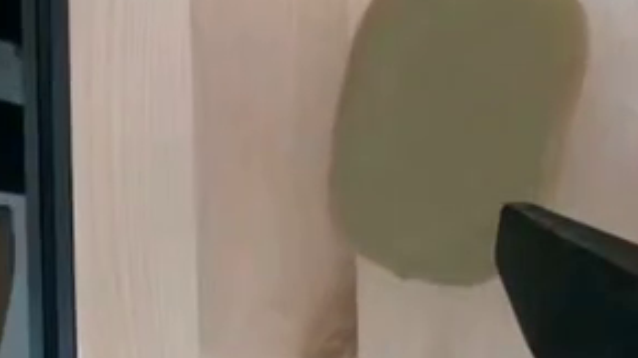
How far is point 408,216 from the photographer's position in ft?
0.487

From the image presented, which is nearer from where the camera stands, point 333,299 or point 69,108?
point 333,299

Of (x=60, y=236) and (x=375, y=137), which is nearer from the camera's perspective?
(x=375, y=137)

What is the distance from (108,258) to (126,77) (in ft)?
0.189

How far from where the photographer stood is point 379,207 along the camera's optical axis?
0.491ft

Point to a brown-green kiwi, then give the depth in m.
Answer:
(460, 119), 0.143 m

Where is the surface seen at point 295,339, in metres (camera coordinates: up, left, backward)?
(-0.044, 0.007, -0.203)

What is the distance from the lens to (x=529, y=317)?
10.8 centimetres

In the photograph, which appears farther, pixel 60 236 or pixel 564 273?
pixel 60 236

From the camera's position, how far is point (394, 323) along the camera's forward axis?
7.64 inches

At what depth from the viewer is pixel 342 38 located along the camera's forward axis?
19.1 centimetres

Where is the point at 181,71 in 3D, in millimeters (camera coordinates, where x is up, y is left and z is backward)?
(32, 41, -206)

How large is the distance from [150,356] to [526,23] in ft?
0.476

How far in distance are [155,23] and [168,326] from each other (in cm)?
9.2

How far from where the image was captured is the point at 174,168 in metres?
0.210

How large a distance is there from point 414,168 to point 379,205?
11 millimetres

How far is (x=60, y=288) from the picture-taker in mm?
228

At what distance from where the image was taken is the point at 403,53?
5.70 inches
